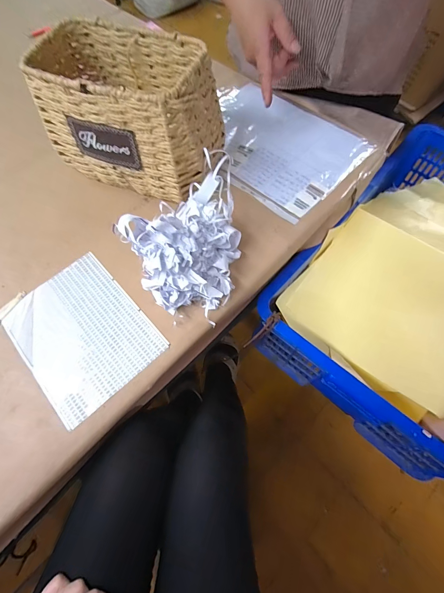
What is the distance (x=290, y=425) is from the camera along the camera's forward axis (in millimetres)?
1039

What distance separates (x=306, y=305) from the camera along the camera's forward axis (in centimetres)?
57.8

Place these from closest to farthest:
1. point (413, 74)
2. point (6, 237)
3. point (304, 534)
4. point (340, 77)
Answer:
point (6, 237) < point (340, 77) < point (304, 534) < point (413, 74)

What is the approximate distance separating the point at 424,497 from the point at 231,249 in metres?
1.056

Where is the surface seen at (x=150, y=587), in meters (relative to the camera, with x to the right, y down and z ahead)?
(-0.097, 0.398, 0.407)

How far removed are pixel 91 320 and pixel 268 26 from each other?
48.8 cm

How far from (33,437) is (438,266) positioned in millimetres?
687

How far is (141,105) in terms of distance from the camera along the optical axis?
13.84 inches

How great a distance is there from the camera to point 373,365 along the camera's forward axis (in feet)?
1.742

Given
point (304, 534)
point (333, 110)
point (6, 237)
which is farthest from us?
point (304, 534)

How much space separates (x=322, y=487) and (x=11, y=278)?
103.6 centimetres

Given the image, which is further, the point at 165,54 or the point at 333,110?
the point at 333,110

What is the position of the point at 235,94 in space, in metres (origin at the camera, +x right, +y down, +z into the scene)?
(0.027, -0.412, 0.609)

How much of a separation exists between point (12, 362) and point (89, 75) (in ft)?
1.510

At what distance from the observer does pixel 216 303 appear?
40.9cm

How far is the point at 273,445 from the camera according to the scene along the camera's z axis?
3.367ft

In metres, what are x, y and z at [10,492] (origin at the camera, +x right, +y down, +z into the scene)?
(-0.235, 0.217, 0.331)

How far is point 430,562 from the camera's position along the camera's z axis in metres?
0.869

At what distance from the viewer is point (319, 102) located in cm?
58.3

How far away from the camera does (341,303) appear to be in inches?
23.19

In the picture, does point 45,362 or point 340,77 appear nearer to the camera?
point 45,362

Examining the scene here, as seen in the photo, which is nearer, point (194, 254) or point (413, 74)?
point (194, 254)

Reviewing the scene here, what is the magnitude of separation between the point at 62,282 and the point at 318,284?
447mm
